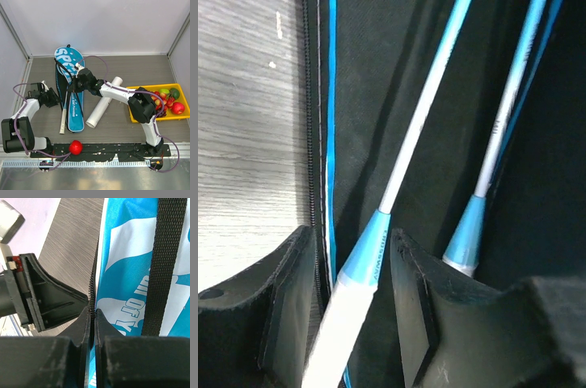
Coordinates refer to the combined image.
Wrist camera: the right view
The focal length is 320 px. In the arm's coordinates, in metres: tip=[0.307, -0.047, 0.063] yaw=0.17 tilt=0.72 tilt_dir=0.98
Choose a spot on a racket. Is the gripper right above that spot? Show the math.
Racket: at (396, 170)
Going straight down, the gripper lands at: (309, 200)
Gap right in the picture ≈ 0.045 m
Gap up in the picture ≈ 0.019 m
Picture right, in the arm's axes = (cos(yaw), sin(yaw)) = (cos(0.17), sin(0.17)) = (0.986, 0.169)
Picture up, in the arm's axes = (-sin(yaw), cos(yaw)) = (-0.169, 0.986)
Move = gap right * picture right + gap up * picture up = 0.045 * (0.986, 0.169) + 0.019 * (-0.169, 0.986) = (0.041, 0.026) m
Target = tip + move = (0.307, -0.047) + (0.041, 0.026) = (0.348, -0.021) m
Length of the move = sqrt(0.041^2 + 0.026^2) = 0.049 m
Lined up (within 0.02 m)? 0.049 >= 0.02, so no
